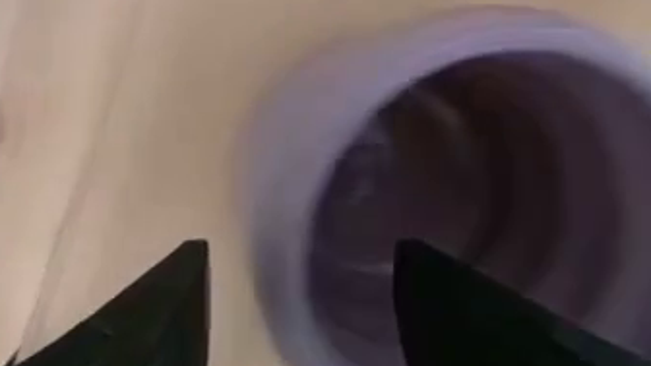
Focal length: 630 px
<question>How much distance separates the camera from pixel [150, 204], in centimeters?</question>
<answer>35 cm</answer>
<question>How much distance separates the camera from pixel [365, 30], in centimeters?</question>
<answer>35 cm</answer>
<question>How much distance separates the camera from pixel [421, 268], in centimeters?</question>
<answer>10 cm</answer>
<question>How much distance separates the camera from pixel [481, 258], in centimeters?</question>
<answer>17 cm</answer>
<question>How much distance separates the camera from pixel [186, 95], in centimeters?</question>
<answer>34 cm</answer>
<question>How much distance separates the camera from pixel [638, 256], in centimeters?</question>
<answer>14 cm</answer>
